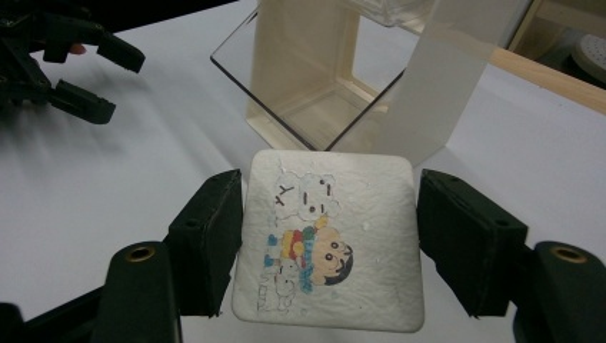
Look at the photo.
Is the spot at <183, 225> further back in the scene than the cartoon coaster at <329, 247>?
no
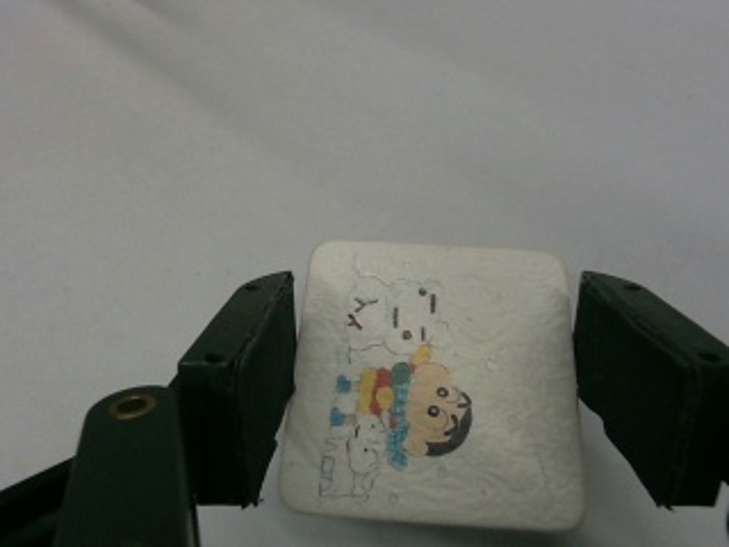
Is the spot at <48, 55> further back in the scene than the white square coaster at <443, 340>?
yes
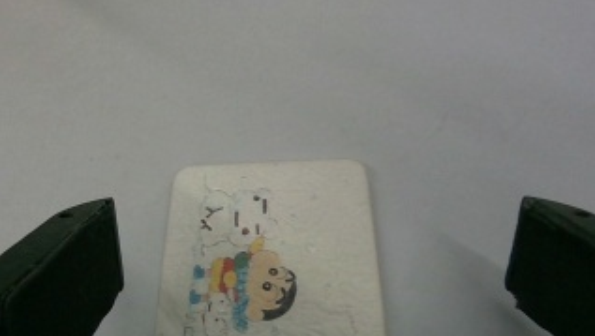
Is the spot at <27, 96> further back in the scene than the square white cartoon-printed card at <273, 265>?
yes
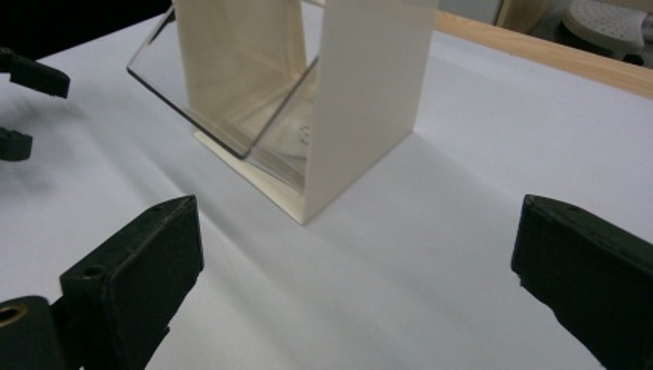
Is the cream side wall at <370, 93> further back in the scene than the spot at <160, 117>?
no
